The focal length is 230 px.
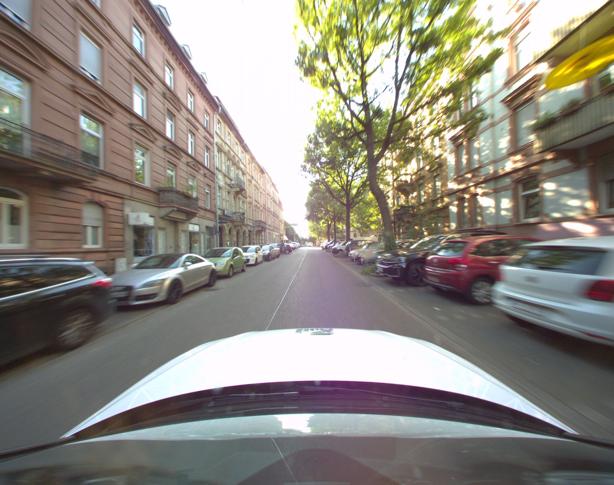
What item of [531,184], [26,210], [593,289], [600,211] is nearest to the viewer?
[593,289]

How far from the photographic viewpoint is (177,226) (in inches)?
633

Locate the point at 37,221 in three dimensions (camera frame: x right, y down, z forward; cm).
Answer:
(-936, -67, 785)

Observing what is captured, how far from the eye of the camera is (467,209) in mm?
15733

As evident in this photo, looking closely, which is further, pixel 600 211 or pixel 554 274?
pixel 600 211

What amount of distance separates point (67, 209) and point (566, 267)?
45.9ft

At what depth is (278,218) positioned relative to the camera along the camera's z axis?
64383 mm

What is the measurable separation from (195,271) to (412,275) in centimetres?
703

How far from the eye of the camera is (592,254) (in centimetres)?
286

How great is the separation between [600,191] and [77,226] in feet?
66.2

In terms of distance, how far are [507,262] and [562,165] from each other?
32.9 feet

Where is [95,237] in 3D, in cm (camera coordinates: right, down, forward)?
(-983, -15, 1046)

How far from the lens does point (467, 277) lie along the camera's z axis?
513cm

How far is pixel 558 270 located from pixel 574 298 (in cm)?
37

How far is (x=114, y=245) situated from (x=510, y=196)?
66.1ft

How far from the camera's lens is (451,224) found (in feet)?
56.3

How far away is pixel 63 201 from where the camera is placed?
867 cm

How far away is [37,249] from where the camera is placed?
7825mm

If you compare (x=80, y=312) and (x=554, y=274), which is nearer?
(x=554, y=274)

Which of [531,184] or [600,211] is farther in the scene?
[531,184]

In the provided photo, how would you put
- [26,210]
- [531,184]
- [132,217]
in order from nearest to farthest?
1. [26,210]
2. [132,217]
3. [531,184]

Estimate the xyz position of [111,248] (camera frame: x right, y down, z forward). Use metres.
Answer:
(-9.22, 0.35, 10.62)

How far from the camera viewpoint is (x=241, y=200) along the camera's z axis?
31.0 metres
